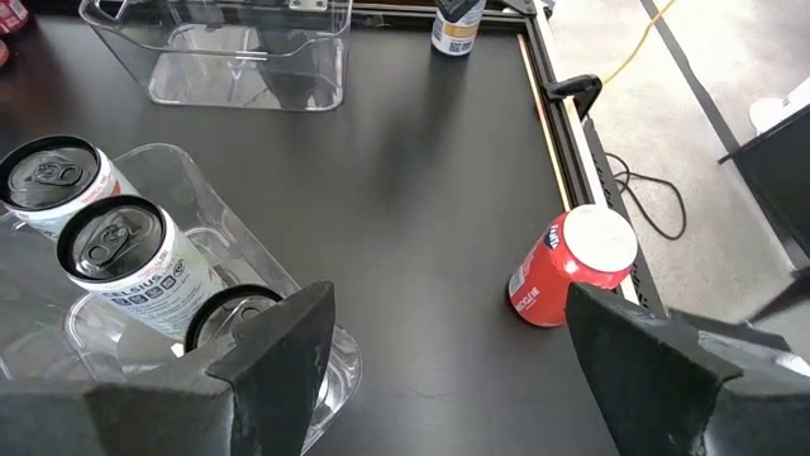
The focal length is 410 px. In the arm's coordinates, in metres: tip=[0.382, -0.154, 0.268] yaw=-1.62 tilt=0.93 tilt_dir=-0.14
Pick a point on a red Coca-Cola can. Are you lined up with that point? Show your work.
Red Coca-Cola can: at (586, 247)
Where the gripper would land if lowered straight down: (387, 428)
Error right in the picture ~ 0.128 m
Error up in the picture ~ 0.100 m
Picture right, in the arm's axes = (cos(yaw), sin(yaw)) = (cos(-1.62), sin(-1.62)) = (-0.049, -0.999)
Picture up, in the arm's axes = (-sin(yaw), cos(yaw)) = (0.999, -0.049)
Move = error right * picture right + error up * picture up = 0.128 * (-0.049, -0.999) + 0.100 * (0.999, -0.049) = (0.094, -0.133) m
New position = tip + move = (0.382, -0.154) + (0.094, -0.133) = (0.476, -0.287) m
Distance to move = sqrt(0.094**2 + (-0.133)**2) = 0.163 m
Lined up (within 0.02 m)? 0.163 >= 0.02, so no
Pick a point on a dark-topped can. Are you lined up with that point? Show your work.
Dark-topped can: at (128, 255)
Where the gripper would land if lowered straight down: (387, 428)
Error right in the picture ~ -0.152 m
Error up in the picture ~ 0.065 m
Picture right, in the arm's axes = (cos(yaw), sin(yaw)) = (cos(-1.62), sin(-1.62)) = (-0.049, -0.999)
Picture up, in the arm's axes = (-sin(yaw), cos(yaw)) = (0.999, -0.049)
Move = error right * picture right + error up * picture up = -0.152 * (-0.049, -0.999) + 0.065 * (0.999, -0.049) = (0.072, 0.149) m
New position = tip + move = (0.382, -0.154) + (0.072, 0.149) = (0.454, -0.005) m
Distance to move = sqrt(0.072**2 + 0.149**2) = 0.165 m
Lined up (within 0.02 m)? 0.165 >= 0.02, so no
